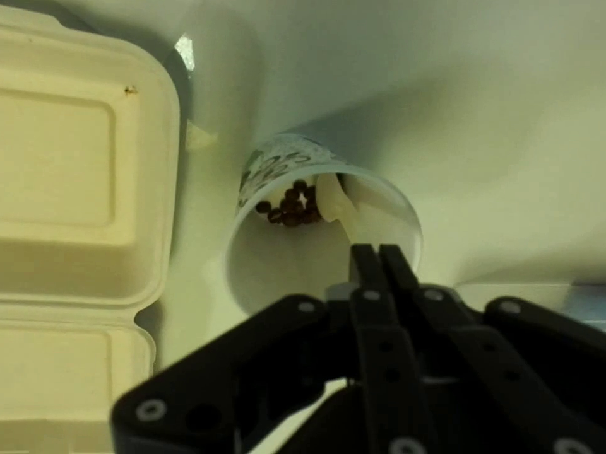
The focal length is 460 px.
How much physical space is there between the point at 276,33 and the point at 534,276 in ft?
0.89

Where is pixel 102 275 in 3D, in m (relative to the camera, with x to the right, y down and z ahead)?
(-0.124, 0.030, 0.283)

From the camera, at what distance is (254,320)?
0.11 meters

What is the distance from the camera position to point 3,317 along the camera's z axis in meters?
0.27

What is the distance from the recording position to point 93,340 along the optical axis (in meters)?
0.32

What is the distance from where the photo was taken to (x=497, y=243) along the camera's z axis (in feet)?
1.15

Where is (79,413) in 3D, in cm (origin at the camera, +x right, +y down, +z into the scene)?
(-17.2, 14.4, 35.2)

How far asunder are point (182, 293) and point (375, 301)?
0.738ft

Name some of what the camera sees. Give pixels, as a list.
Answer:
- spoon [334,203]

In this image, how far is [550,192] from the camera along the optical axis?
33.8cm

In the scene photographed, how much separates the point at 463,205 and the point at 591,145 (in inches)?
3.77

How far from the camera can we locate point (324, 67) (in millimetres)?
274

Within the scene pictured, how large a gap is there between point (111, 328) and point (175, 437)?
0.22m

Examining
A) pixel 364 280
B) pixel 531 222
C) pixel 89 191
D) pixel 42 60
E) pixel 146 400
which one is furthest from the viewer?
pixel 531 222

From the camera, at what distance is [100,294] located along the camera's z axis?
272 mm

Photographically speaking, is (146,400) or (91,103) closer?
(146,400)

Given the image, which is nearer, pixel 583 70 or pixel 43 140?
pixel 43 140

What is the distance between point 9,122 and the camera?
0.839ft
